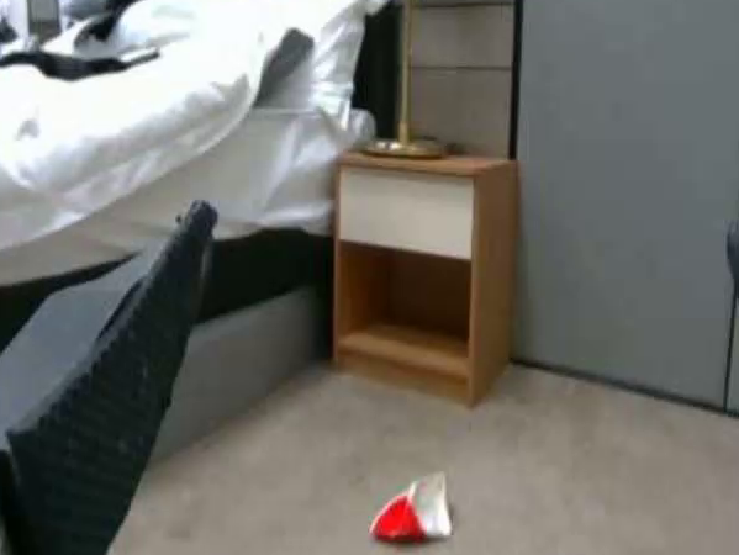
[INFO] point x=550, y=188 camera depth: 4.9ft
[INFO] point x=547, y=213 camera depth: 4.9ft
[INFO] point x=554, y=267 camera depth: 5.0ft
